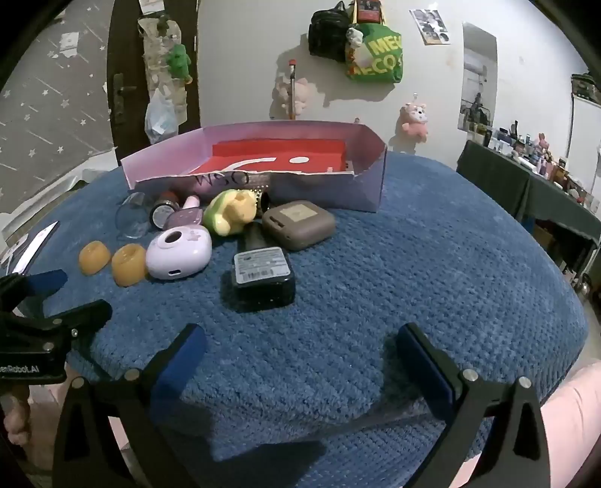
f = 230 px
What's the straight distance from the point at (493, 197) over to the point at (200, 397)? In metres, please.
Straight line: 1.399 metres.

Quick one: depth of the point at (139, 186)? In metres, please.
Close to 0.219 metres.

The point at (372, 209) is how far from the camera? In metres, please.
Around 0.216 metres.

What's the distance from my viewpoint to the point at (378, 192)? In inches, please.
I'd say 8.0 inches.

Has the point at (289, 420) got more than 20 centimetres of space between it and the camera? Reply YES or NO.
NO

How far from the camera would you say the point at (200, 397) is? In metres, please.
The camera is 0.085 metres from the point at (200, 397).

